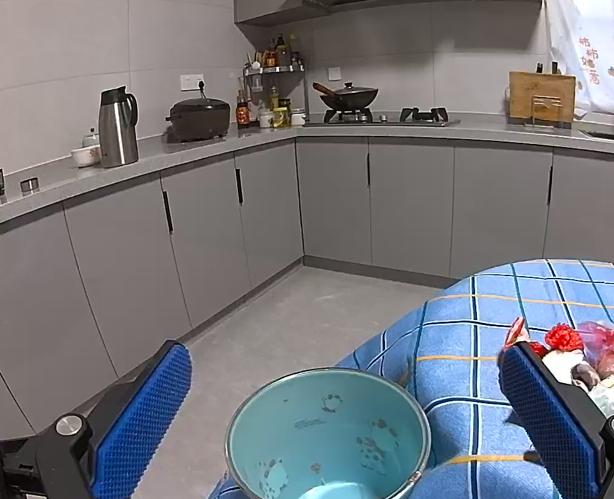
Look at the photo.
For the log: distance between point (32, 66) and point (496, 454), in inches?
74.1 in.
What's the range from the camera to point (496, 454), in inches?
11.5 in.
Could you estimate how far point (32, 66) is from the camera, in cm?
119.2 cm.
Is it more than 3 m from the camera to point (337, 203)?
No.
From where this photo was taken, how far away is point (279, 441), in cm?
47.5 cm.
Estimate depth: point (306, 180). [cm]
199.1 cm.
